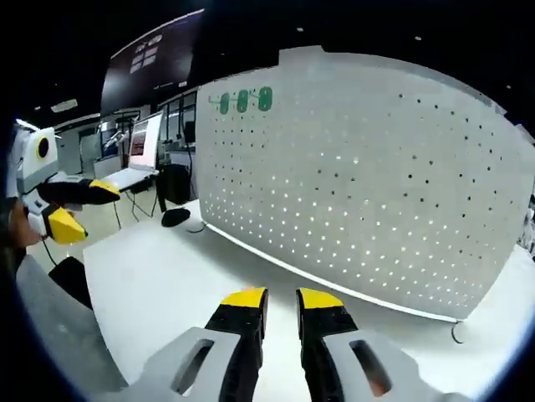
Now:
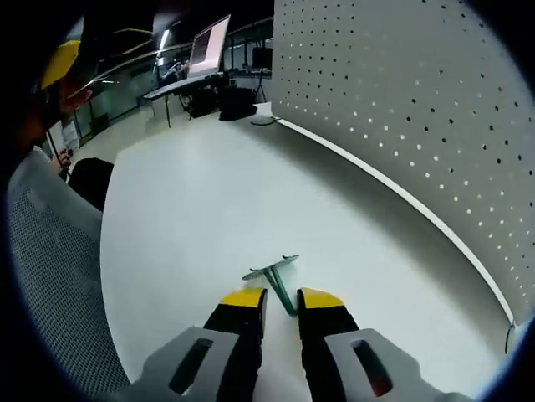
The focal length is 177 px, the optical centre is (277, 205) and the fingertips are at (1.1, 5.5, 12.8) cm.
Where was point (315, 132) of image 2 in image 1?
[237, 237]
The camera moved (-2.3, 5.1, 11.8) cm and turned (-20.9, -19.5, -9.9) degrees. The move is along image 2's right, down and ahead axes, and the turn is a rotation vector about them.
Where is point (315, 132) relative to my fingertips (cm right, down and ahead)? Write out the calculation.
In image 1: (237, 237)
Lens distortion: too large to triangulate
Depth ~ 29.6 cm
Right of the camera ~ 6.8 cm
Down from the camera ~ -13.1 cm
From the fingertips = (right, down, depth) - fingertips = (6.8, -13.1, 29.6) - (1.1, 5.5, 12.8) = (5.7, -18.6, 16.8) cm
Between the fingers? no
